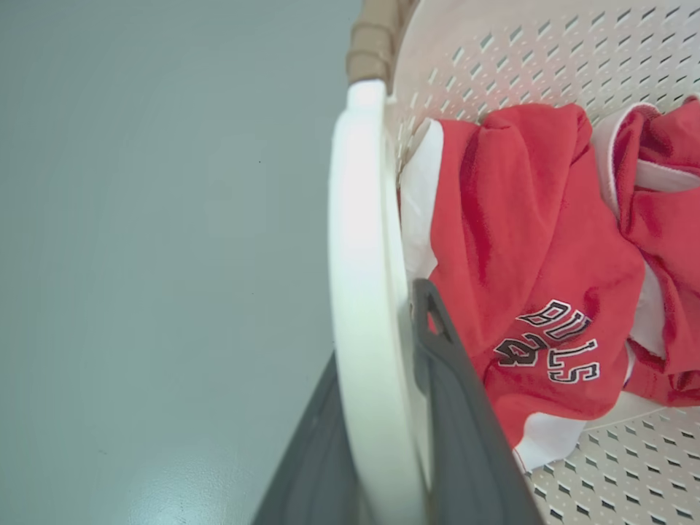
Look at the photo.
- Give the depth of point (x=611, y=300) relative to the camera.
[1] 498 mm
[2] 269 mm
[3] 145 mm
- 3
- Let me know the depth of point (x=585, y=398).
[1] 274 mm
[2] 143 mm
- 2
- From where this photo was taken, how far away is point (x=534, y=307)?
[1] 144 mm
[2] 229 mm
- 1
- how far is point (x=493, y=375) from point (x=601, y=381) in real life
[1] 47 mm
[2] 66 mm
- 1
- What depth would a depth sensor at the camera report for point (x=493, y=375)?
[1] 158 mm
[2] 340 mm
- 1
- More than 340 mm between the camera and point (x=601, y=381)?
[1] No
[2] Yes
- 1
